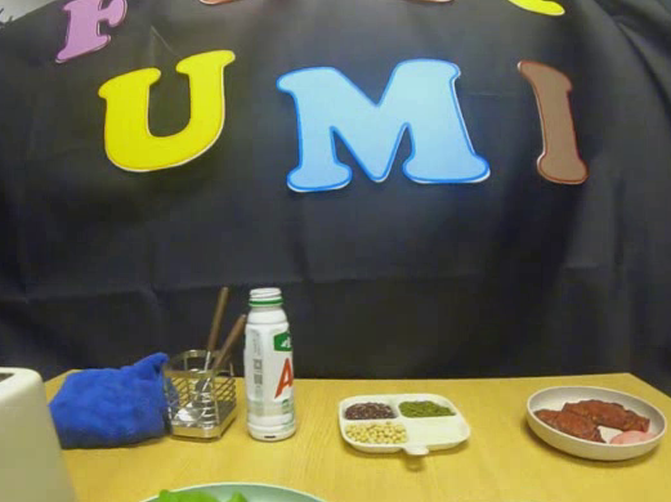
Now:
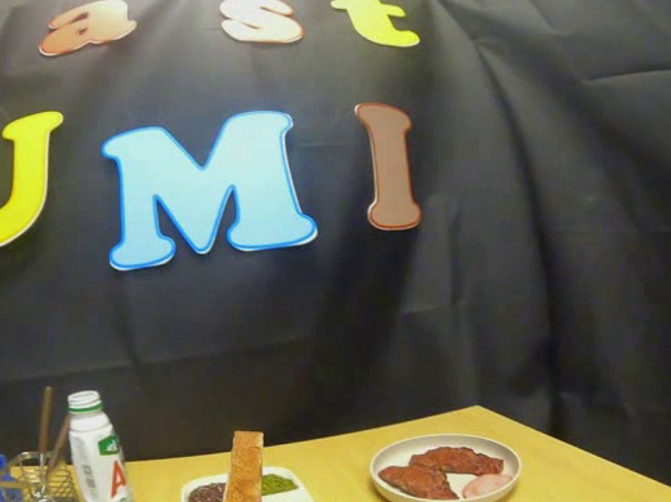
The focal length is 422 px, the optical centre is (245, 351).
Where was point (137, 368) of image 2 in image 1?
[307, 285]
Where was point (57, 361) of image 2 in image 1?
[227, 272]
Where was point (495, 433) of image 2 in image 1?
[644, 396]
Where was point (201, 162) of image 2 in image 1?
[375, 100]
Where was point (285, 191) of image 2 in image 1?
[458, 132]
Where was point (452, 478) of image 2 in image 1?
[602, 429]
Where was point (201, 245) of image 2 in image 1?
[377, 174]
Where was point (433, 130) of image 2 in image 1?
[591, 94]
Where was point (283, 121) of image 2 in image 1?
[452, 70]
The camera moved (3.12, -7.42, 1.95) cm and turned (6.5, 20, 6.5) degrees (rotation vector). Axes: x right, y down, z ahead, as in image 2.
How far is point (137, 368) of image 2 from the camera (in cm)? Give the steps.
Match in image 1: (307, 285)
Lens distortion: too large to triangulate
Depth by eye ≈ 71.5 cm
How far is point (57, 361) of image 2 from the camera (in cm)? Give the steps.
Match in image 1: (227, 272)
Lens distortion: too large to triangulate
Depth by eye ≈ 70.0 cm
